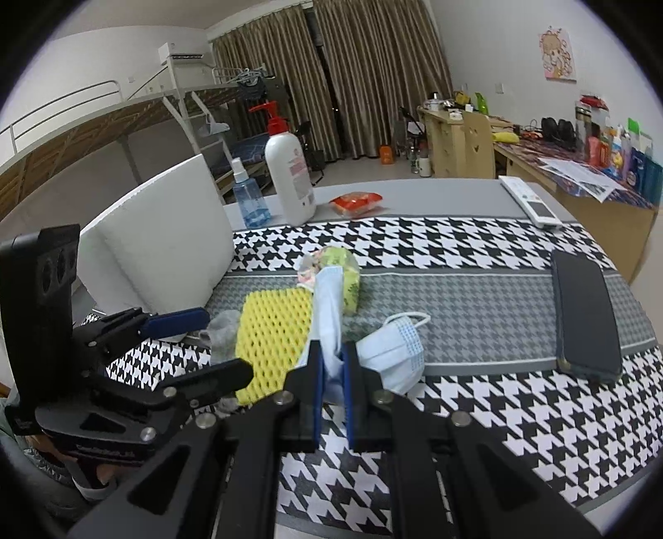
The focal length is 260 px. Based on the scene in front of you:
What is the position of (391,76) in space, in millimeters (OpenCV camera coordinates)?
(826, -2834, 2582)

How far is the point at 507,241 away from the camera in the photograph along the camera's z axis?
10.27 inches

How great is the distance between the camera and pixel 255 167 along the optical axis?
266.1cm

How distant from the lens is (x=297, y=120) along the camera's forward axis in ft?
10.613

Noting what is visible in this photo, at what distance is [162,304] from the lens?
219 millimetres

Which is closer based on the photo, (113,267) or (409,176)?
(113,267)

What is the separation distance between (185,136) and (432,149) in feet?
9.879

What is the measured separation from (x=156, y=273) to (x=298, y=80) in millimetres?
3921

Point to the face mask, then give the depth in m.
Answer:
(394, 353), 0.131 m

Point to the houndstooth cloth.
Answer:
(477, 415)

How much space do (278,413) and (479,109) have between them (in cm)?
273.2

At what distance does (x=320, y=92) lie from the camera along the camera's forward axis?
2.914 meters

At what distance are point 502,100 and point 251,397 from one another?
235.2 cm

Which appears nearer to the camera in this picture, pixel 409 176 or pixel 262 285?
pixel 262 285

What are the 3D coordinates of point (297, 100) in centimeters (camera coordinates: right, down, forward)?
(-50.5, -268.8, 302.4)

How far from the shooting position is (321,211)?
1.372 ft

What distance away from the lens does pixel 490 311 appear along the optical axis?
19.5 centimetres

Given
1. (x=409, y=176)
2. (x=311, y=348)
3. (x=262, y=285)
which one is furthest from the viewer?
(x=409, y=176)

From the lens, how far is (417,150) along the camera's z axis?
257.9 centimetres
